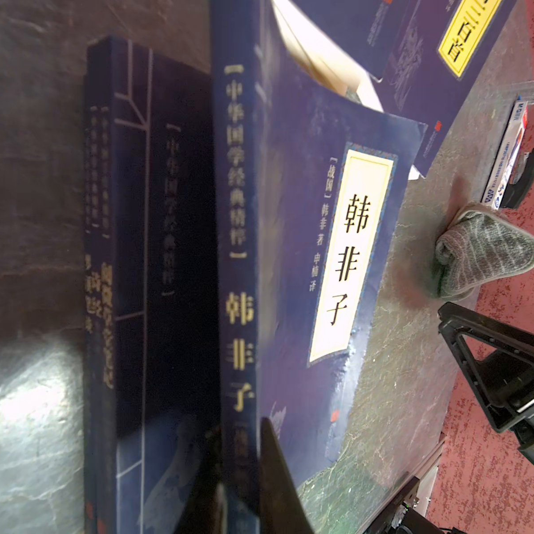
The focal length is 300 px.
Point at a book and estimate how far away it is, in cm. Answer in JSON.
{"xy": [151, 260], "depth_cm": 8.8}
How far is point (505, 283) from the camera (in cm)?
64.9
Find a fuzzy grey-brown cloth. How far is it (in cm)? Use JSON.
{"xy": [483, 249], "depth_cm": 38.1}
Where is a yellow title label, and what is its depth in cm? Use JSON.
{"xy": [456, 36], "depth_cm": 23.9}
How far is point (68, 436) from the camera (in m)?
0.114
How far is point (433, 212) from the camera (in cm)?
34.9
